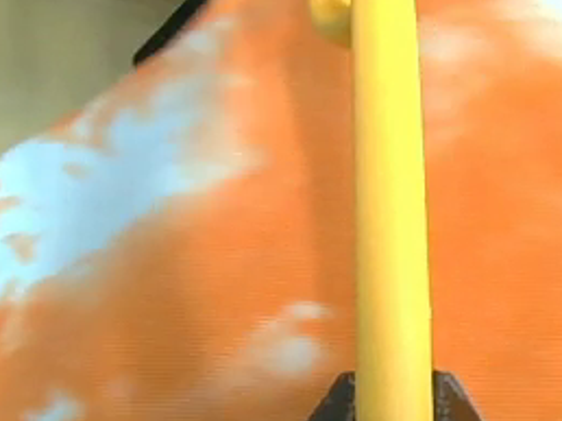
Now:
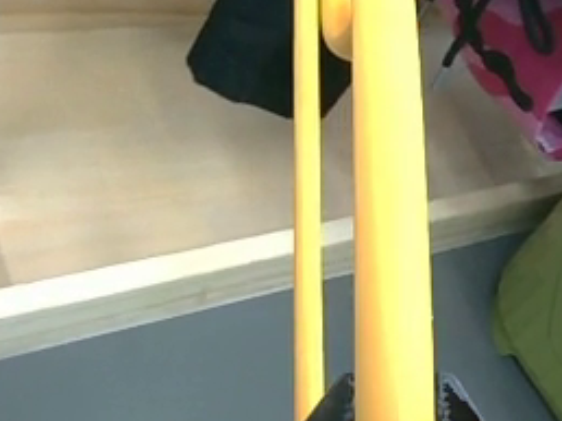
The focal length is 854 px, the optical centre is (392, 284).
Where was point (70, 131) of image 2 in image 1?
[6, 89]
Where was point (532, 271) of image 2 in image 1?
hidden
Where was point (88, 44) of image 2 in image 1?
[51, 2]
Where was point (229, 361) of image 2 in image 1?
hidden
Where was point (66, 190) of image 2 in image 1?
out of view
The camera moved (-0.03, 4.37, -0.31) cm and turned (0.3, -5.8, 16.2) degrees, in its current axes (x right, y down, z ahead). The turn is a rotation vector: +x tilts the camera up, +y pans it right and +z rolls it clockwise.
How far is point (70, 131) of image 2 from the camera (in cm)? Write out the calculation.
Same point in image 1: (6, 89)
Lens distortion: small
Without the rotation = (6, 89) rotated by (-0.3, 5.8, -16.2) degrees = (69, 200)
Disparity in y = 200 - 131 = 69 px
Pixels from centre = 200 - 284 = -84 px
Depth = (focal length · move down - pixels from centre · move ahead) / disparity = (854 · 4.37 - (-84) · (-0.31)) / 69 = (3731.98 - 26.04) / 69 = 3705.94 / 69 = 53.7 cm
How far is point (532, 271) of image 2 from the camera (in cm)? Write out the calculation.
Same point in image 1: hidden, so can't triangulate
Estimated depth ≈ 54.8 cm
